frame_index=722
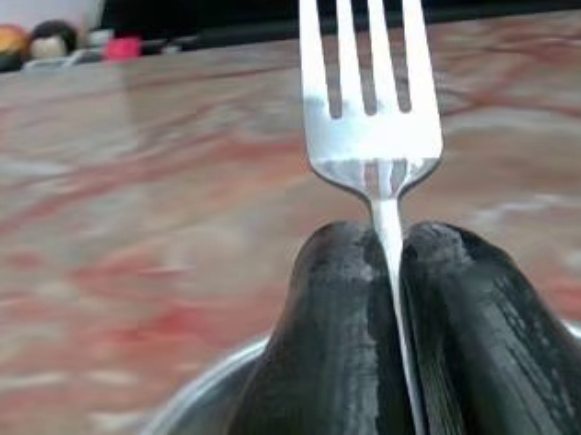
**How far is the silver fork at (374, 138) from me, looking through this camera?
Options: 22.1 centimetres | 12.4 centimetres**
12.4 centimetres

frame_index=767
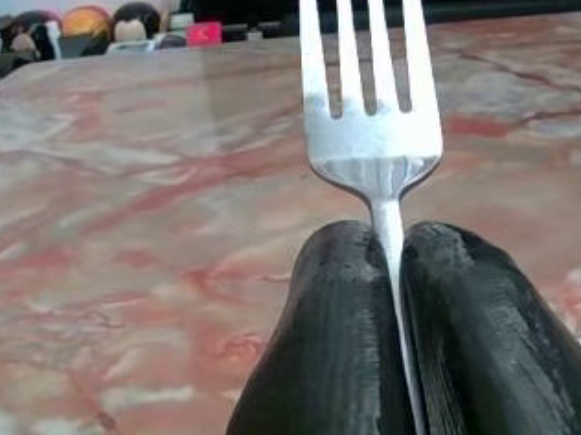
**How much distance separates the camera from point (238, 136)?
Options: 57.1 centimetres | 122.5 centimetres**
57.1 centimetres

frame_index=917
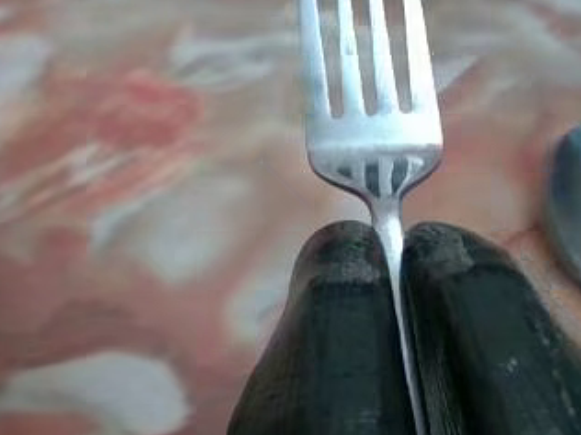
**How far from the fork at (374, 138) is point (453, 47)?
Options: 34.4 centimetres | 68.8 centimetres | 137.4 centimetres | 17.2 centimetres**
17.2 centimetres

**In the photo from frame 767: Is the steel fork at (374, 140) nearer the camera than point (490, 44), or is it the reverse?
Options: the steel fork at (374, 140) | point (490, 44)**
the steel fork at (374, 140)

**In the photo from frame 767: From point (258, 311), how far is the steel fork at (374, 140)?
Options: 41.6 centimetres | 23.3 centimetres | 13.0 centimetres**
23.3 centimetres

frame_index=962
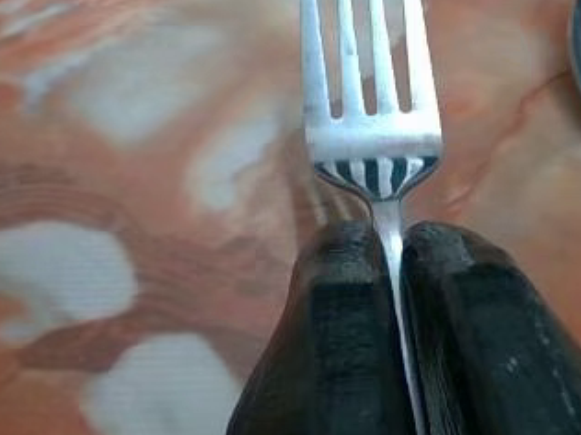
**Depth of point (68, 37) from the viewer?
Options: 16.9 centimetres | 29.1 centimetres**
16.9 centimetres

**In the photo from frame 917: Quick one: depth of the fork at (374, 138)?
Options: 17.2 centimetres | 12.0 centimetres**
12.0 centimetres

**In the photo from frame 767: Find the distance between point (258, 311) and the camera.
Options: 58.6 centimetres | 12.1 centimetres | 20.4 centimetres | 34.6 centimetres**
34.6 centimetres

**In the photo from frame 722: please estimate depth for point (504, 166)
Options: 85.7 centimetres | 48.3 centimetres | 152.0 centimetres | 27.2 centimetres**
48.3 centimetres

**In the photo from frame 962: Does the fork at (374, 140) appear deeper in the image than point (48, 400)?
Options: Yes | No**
Yes

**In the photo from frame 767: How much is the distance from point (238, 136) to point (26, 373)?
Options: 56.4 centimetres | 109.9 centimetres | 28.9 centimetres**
28.9 centimetres

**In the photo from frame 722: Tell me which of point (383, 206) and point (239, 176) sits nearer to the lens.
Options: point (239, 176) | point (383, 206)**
point (383, 206)

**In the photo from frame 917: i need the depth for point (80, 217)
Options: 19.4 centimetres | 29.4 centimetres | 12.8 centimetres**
19.4 centimetres

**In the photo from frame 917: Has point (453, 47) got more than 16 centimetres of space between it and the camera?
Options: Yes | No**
Yes

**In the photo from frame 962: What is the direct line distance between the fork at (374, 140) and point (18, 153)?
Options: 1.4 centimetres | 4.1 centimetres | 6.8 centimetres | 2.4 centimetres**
6.8 centimetres

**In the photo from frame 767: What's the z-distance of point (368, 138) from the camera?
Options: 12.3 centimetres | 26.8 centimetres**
12.3 centimetres

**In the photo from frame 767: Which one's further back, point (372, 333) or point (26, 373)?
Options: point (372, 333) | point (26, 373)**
point (26, 373)

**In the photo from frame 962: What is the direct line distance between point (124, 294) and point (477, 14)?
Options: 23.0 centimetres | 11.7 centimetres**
11.7 centimetres

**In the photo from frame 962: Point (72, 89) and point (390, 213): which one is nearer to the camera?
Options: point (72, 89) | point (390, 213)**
point (390, 213)

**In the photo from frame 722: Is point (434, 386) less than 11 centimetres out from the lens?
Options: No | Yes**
Yes

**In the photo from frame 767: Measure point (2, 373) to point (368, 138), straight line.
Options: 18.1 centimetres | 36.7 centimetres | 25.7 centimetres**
25.7 centimetres

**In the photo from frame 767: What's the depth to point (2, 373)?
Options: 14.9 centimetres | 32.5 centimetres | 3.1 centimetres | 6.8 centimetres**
32.5 centimetres

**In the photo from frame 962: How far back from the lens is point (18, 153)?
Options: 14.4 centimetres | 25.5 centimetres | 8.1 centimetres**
14.4 centimetres

